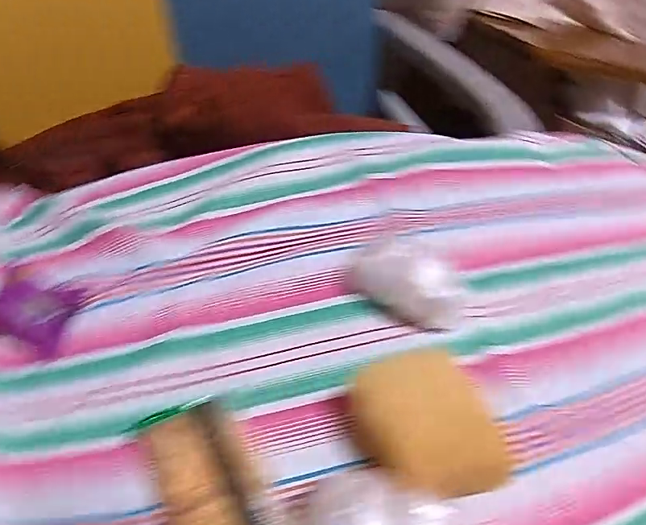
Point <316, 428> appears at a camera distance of 0.240 meters.
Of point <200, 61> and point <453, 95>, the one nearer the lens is point <453, 95>.
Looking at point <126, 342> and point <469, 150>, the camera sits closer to point <126, 342>.
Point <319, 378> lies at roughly 0.263 meters from the camera.
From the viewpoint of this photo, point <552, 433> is 0.237 meters away.
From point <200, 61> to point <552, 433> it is 0.818 meters.
